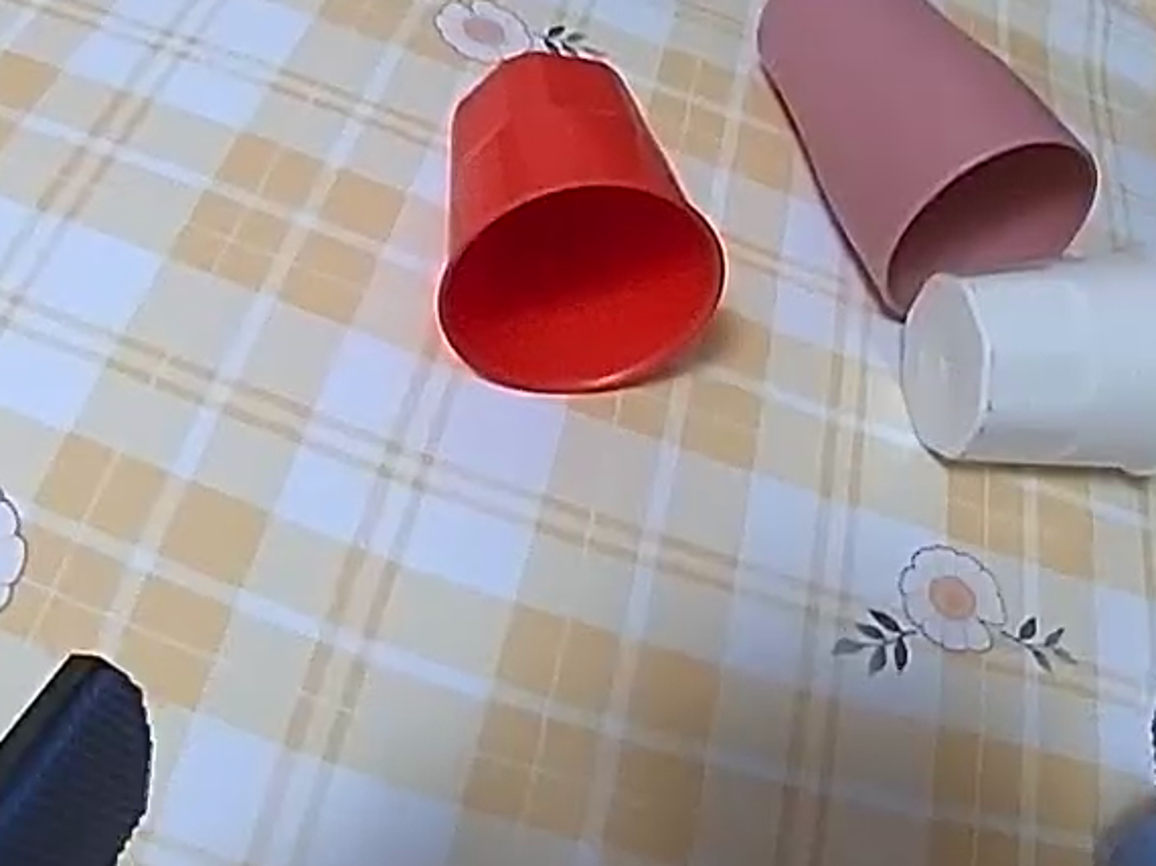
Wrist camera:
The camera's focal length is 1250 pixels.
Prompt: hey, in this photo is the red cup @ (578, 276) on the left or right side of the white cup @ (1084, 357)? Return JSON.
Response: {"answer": "left"}

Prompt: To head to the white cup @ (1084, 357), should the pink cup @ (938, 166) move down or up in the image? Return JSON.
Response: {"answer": "down"}

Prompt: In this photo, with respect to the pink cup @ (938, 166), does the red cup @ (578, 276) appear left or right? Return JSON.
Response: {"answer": "left"}

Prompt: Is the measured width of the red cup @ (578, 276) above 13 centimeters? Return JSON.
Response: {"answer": false}

